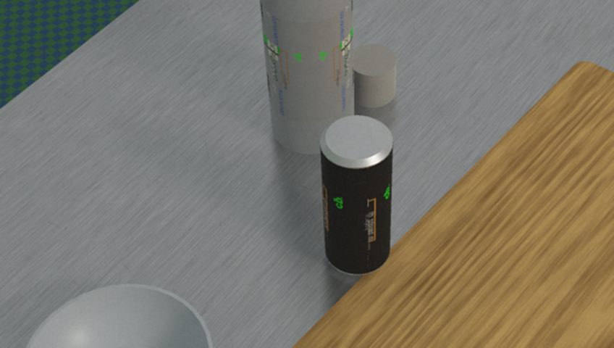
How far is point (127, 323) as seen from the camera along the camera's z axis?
0.798m

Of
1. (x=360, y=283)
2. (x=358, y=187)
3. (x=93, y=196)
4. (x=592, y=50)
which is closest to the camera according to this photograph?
(x=358, y=187)

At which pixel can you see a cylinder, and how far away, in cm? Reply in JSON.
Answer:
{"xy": [373, 75], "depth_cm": 93.9}

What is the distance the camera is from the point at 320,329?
0.803m

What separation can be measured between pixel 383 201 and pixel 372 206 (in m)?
0.010

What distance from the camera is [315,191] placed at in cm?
90.1

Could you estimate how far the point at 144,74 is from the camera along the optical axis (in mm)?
1013

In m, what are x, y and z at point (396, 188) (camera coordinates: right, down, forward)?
(0.077, 0.013, 0.899)

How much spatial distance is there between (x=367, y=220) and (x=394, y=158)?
0.151m

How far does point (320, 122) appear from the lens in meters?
0.904

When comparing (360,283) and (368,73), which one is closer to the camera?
(360,283)

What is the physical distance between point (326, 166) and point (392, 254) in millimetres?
130

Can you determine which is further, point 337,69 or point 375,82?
point 375,82

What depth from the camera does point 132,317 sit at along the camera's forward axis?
79.8 cm

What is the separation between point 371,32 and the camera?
104.1 cm

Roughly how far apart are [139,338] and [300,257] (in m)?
0.147

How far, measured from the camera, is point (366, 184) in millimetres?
754

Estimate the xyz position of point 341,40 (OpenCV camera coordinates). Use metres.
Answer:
(0.028, -0.109, 0.850)
